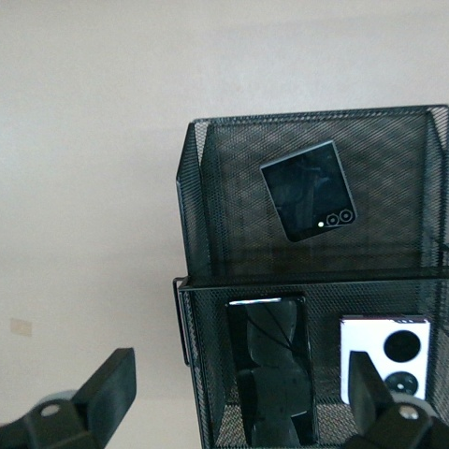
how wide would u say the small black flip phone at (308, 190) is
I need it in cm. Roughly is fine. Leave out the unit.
7
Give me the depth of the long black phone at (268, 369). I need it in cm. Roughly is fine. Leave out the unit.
33
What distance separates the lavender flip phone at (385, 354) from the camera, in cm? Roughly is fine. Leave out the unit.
31
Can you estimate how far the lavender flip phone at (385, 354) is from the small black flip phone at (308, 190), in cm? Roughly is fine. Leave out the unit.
16
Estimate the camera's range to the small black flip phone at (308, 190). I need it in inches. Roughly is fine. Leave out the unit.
14
